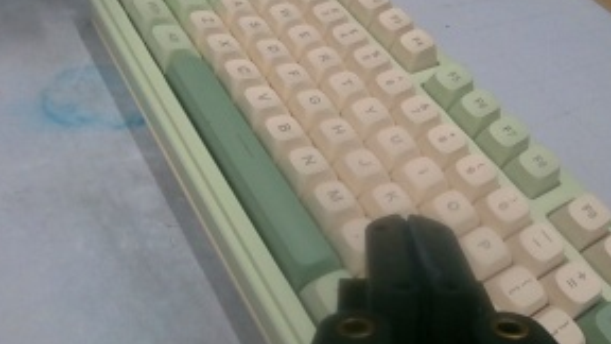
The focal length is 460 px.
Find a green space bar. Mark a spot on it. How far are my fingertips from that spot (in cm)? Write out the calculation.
Where the fingertips would meet: at (402, 277), depth ≈ 11.2 cm
Green space bar: at (240, 166), depth ≈ 16.6 cm
Forward = object depth - fingertip depth = 16.6 - 11.2 = 5.4 cm
Right of the fingertips ≈ -5.4 cm
Down from the fingertips ≈ -3.6 cm
Distance = √(forward² + right² + down²) = √(5.4² + (-5.4)² + (-3.6)²) = 8.4 cm
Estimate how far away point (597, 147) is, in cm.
26.9
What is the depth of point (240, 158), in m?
0.168
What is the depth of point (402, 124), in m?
0.197
